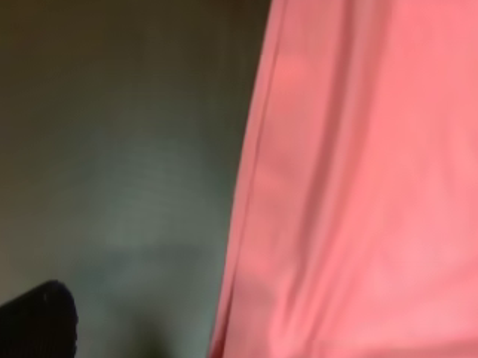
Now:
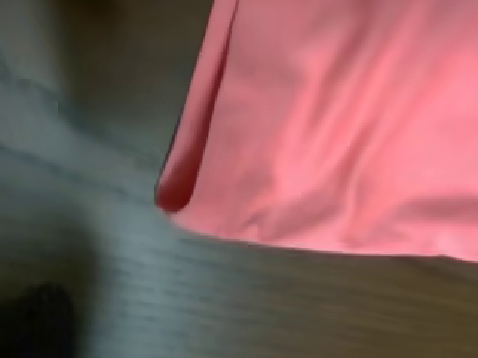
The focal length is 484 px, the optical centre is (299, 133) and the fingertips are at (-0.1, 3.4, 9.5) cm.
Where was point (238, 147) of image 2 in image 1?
[244, 337]
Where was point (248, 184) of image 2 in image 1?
[254, 357]
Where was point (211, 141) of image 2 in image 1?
[228, 337]
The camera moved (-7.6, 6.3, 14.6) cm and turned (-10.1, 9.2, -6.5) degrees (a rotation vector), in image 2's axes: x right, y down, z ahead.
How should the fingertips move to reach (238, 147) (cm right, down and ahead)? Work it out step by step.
Match in image 1: (244, 337)
Lens distortion: small
Without the rotation = (244, 337) rotated by (10.1, -9.2, 6.5) degrees = (151, 236)
Parallax in y = 236 - 147 = 89 px
Pixels from centre = 236 - 133 = 103 px
Depth = (focal length * move down - pixels from centre * move ahead) / parallax = (484 * 6.3 - 103 * 14.6) / 89 = (3049.2 - 1503.8) / 89 = 1545.4 / 89 = 17.4 cm
Right of the camera = (x - centre x) * depth / focal length = (238 - 299) * 17.4 / 484 = -2.2 cm
Down from the camera = (y - centre y) * depth / focal length = (147 - 133) * 17.4 / 484 = 0.5 cm
From the fingertips = (right, down, depth) - fingertips = (-2.2, 0.5, 17.4) - (-0.1, 3.4, 9.5) = (-2.1, -2.9, 7.9) cm
Between the fingers? no
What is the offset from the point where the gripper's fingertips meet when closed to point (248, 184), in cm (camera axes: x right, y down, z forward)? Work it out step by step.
Match in image 1: (254, 357)
Lens distortion: small
Without the rotation = (254, 357) rotated by (10.1, -9.2, 6.5) degrees = (159, 255)
Parallax in x = 159 - 248 = -89 px
Pixels from centre = 159 - 299 = -140 px
Depth = (focal length * move right - pixels from centre * move ahead) / parallax = (484 * (-7.6) - (-140) * 14.6) / (-89) = (-3678.4 - (-2044)) / (-89) = -1634.4 / (-89) = 18.4 cm
Right of the camera = (x - centre x) * depth / focal length = (248 - 299) * 18.4 / 484 = -1.9 cm
Down from the camera = (y - centre y) * depth / focal length = (184 - 133) * 18.4 / 484 = 1.9 cm
From the fingertips = (right, down, depth) - fingertips = (-1.9, 1.9, 18.4) - (-0.1, 3.4, 9.5) = (-1.8, -1.5, 8.9) cm
Between the fingers? no
